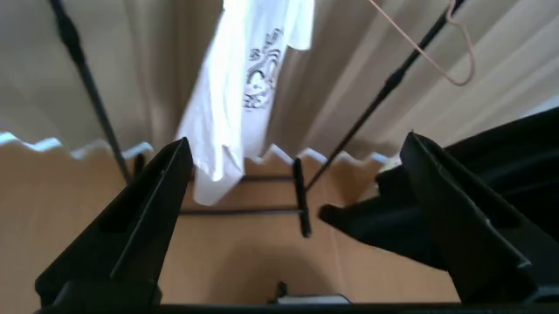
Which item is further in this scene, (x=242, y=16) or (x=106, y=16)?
(x=106, y=16)

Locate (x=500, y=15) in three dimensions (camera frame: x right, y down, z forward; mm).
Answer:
(639, -416, 816)

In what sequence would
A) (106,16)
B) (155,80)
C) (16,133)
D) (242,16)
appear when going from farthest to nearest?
(16,133) → (155,80) → (106,16) → (242,16)

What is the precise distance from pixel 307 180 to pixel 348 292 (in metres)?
0.56

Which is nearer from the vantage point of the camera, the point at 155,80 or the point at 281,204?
the point at 155,80

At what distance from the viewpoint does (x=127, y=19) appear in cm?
74.5

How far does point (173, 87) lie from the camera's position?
3.249ft

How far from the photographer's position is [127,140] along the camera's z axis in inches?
51.07

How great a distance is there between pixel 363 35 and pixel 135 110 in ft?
2.84

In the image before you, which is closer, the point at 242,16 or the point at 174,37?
the point at 242,16

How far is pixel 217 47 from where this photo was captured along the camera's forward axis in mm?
373

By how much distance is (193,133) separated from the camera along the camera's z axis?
0.51 metres

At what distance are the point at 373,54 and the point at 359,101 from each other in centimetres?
25.6

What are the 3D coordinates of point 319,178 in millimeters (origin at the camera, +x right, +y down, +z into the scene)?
(215, 105, 1533)

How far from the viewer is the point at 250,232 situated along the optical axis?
1.29m

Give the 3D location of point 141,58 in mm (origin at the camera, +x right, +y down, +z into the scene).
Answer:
(-423, -309, 870)

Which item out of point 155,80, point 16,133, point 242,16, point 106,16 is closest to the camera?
point 242,16

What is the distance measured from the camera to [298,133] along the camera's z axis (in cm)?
137.4

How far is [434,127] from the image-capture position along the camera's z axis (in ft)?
4.46

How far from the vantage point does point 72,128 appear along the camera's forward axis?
120.9cm

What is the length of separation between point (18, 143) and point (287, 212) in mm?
1267

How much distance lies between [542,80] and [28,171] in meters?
2.11

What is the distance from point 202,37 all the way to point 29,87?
0.69m
